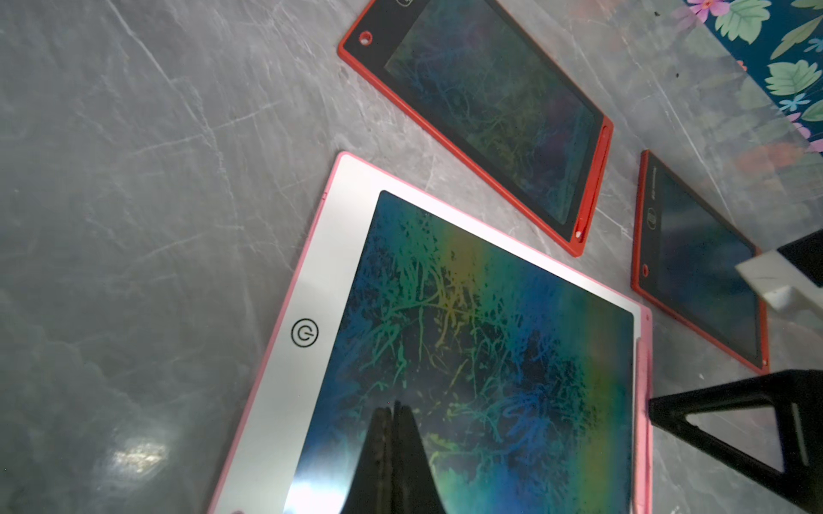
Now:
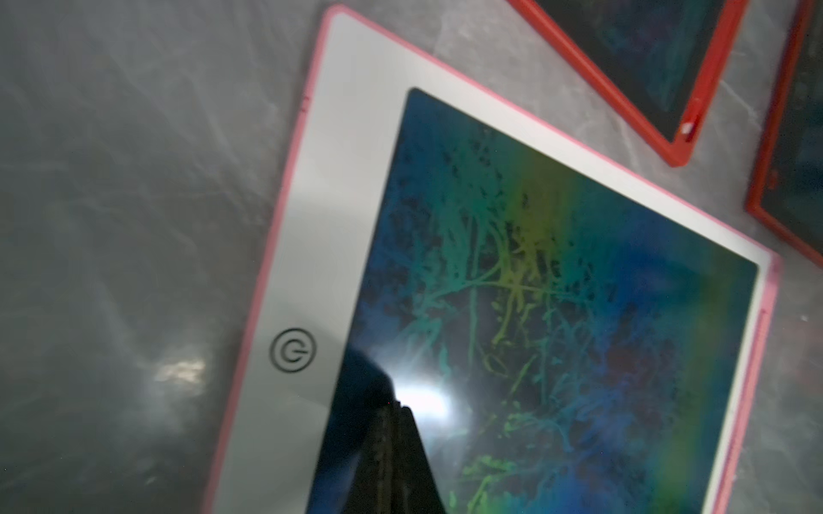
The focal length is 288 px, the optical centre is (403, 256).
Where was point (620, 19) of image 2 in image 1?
[528, 174]
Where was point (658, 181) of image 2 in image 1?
[565, 264]
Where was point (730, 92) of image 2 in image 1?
[605, 216]
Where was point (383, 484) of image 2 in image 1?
on the gripper
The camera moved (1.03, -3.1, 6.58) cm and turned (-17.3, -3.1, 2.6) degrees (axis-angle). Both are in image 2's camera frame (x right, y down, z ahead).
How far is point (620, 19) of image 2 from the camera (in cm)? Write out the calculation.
In image 1: (528, 174)
Lens distortion: small, but non-square pixels can throw off triangulation
Estimated depth ≈ 12.4 cm
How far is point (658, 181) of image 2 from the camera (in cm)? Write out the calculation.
In image 1: (565, 264)
Lens distortion: small
Corrected for the turn = (565, 264) rotated by (17.3, 3.1, -2.6) degrees = (592, 165)
Disparity in x = 592 - 658 = -66 px
Pixels from centre = 592 - 403 = 189 px
Depth = (focal length * move right - pixels from centre * move ahead) / disparity = (288 * 1.03 - 189 * 6.58) / (-66) = (296.64 - 1243.62) / (-66) = -946.98 / (-66) = 14.3 cm
